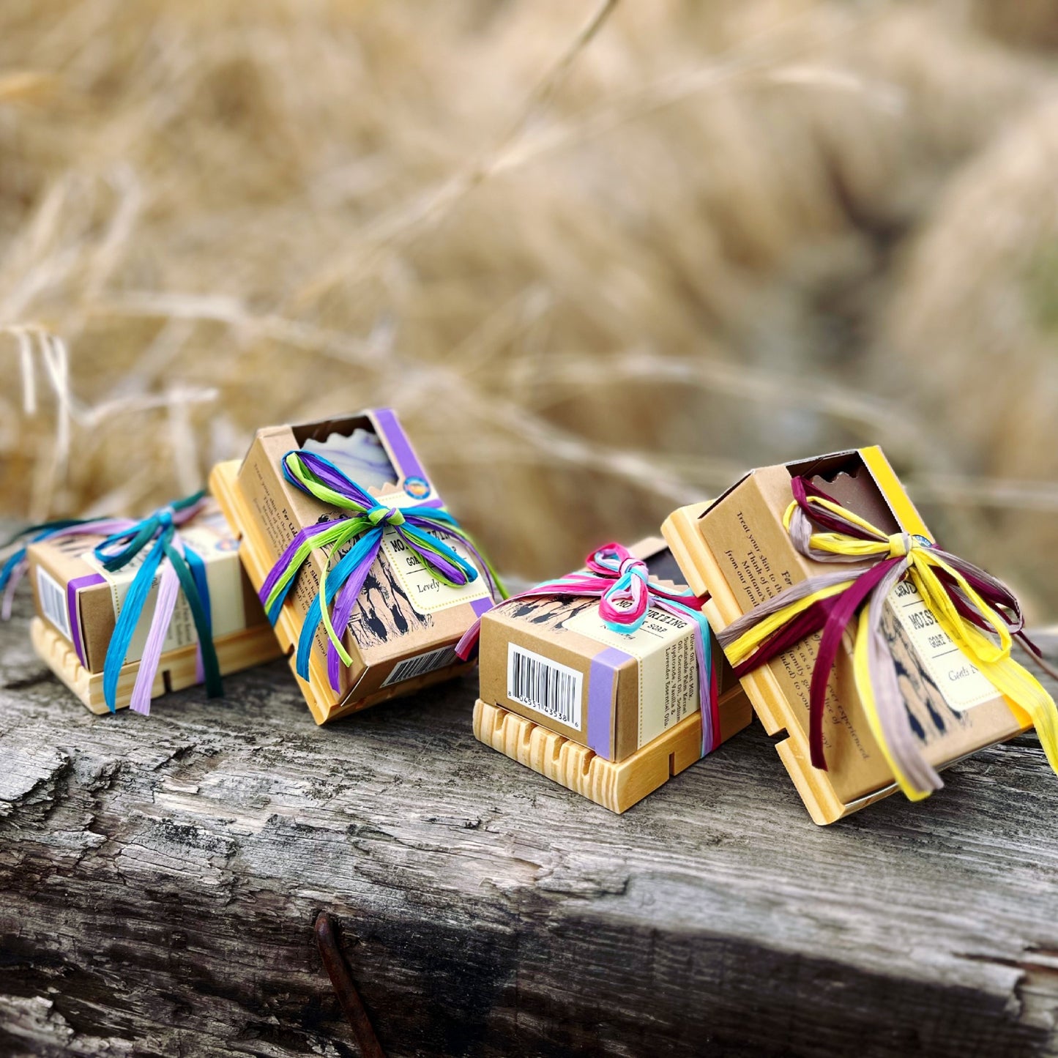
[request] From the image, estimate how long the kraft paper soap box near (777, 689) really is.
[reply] Best guess, 10.1 cm.
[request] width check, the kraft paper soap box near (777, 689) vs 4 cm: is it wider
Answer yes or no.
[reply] Yes.
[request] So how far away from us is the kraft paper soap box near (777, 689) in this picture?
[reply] Approximately 42.6 cm.
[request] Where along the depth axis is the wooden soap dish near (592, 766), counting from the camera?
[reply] The wooden soap dish near (592, 766) sits about 42.7 cm away.
